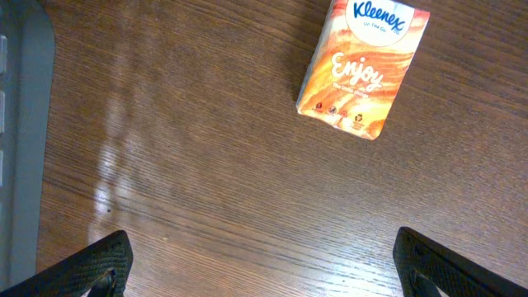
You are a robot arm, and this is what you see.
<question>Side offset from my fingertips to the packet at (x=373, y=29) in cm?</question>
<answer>Right by 5.9 cm.</answer>
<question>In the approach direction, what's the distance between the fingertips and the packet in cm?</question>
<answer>Around 8.5 cm.</answer>
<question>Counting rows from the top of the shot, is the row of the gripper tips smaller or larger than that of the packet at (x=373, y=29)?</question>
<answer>Larger.</answer>
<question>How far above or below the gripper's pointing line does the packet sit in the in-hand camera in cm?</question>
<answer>Up by 6.7 cm.</answer>
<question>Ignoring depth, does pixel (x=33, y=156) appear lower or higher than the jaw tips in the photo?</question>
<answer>Higher.</answer>
